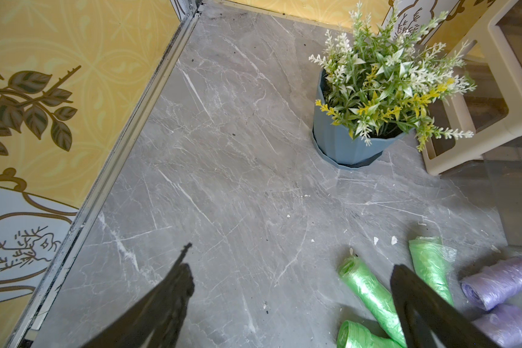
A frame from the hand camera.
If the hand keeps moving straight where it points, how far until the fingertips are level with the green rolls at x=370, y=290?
Still 9.9 cm.

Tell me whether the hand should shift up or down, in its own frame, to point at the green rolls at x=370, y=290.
It's down.

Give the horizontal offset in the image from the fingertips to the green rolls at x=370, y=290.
Roughly 10.4 cm to the right.

